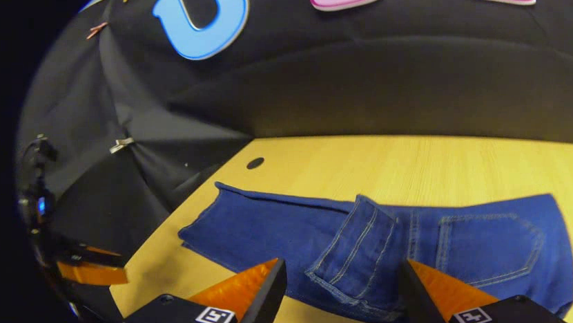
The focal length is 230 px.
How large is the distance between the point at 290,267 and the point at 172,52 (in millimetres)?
719

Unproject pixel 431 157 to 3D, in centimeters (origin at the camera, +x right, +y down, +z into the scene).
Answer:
(27.7, -1.3, 36.1)

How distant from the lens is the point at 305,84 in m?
0.456

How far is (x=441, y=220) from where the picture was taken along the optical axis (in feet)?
0.709

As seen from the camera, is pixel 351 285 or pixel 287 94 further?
pixel 287 94

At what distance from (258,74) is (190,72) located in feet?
0.886

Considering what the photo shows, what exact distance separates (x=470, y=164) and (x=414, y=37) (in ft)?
0.917

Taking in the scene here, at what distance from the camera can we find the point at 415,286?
0.088m

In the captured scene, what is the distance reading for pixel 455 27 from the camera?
0.689 ft

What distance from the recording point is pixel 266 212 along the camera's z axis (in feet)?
1.353

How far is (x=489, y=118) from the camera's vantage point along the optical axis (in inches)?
11.18

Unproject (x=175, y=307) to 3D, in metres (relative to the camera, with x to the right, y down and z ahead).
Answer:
(-0.056, 0.072, 0.071)

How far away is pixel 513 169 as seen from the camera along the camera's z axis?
23.2cm

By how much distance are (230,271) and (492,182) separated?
1.588 ft

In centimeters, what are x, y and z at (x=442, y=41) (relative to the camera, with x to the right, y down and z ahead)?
(23.8, -23.4, 24.5)

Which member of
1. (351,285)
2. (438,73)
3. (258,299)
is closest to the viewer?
(258,299)

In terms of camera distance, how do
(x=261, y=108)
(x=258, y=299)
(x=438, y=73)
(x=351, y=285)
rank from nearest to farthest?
1. (x=258, y=299)
2. (x=351, y=285)
3. (x=438, y=73)
4. (x=261, y=108)

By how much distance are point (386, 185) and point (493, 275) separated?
0.851 ft

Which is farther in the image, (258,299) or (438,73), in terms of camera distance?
(438,73)

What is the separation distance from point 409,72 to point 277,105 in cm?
32.8

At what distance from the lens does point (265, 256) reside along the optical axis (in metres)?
0.324

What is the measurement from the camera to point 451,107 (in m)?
0.322

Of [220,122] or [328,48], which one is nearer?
[328,48]
